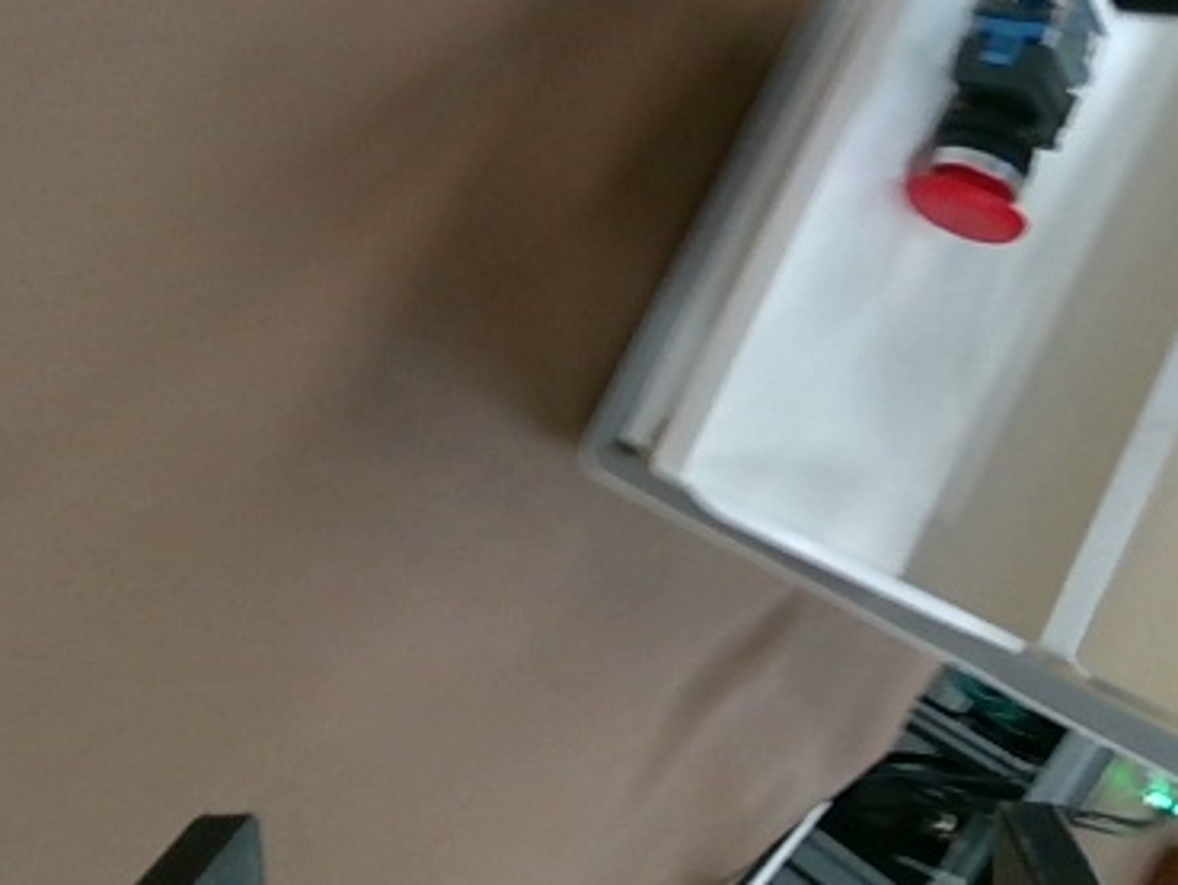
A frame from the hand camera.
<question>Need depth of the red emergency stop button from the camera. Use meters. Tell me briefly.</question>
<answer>That's 0.418 m.</answer>
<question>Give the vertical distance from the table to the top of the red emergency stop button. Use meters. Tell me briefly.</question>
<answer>It reaches 0.157 m.</answer>
